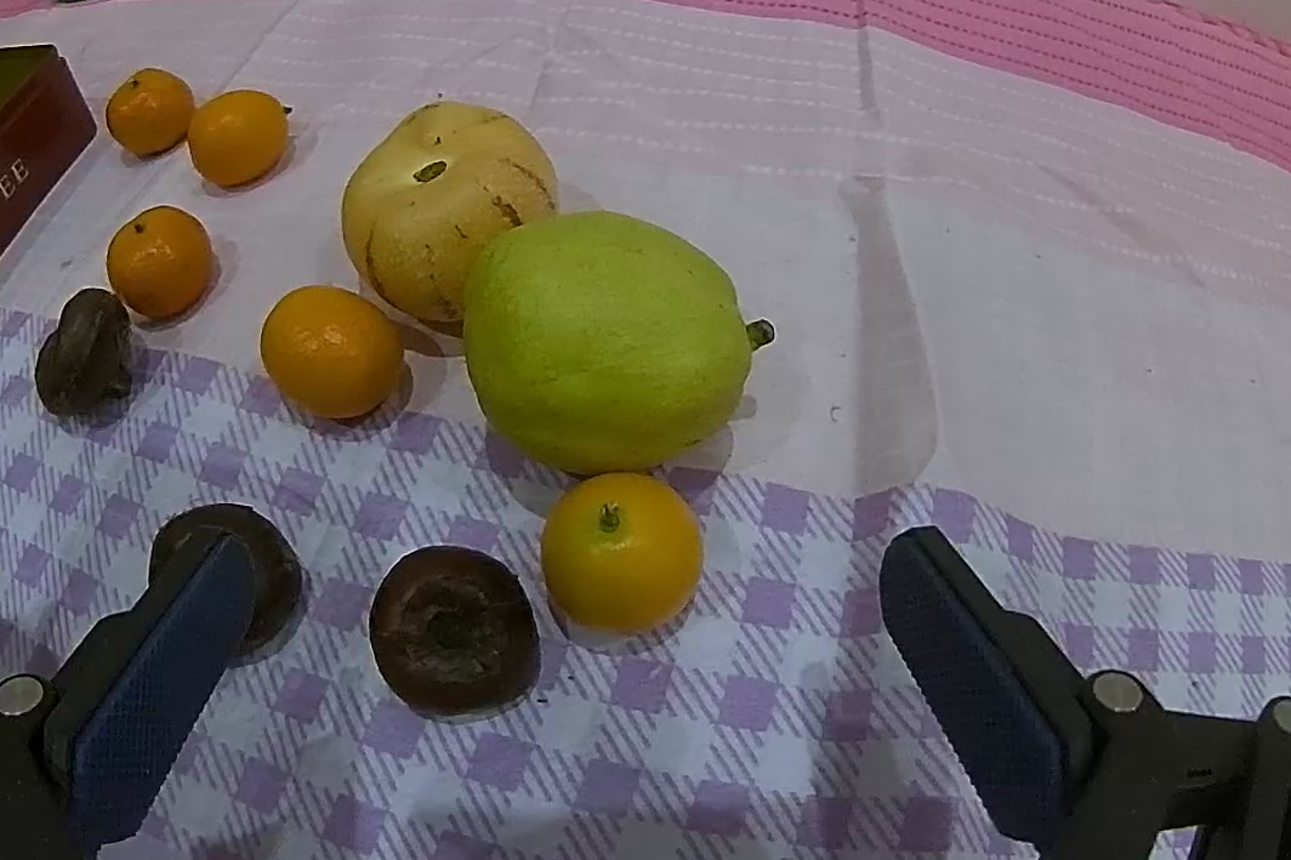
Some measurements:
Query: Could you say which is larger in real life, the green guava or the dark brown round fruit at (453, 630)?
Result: The green guava.
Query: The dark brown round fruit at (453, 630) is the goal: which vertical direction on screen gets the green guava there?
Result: Down.
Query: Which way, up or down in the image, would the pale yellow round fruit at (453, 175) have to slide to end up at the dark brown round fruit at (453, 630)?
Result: Down.
